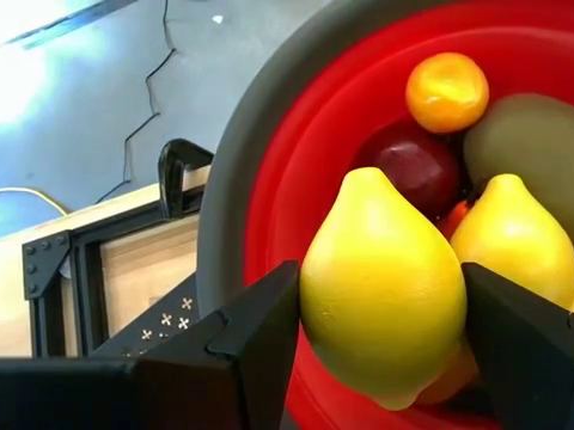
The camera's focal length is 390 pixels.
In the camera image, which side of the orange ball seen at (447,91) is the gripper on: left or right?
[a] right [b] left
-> b
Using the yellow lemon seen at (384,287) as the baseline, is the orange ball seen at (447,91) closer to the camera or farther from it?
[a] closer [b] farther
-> b
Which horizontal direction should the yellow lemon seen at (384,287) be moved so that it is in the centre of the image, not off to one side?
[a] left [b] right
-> a
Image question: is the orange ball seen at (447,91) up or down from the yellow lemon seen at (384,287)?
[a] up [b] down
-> a
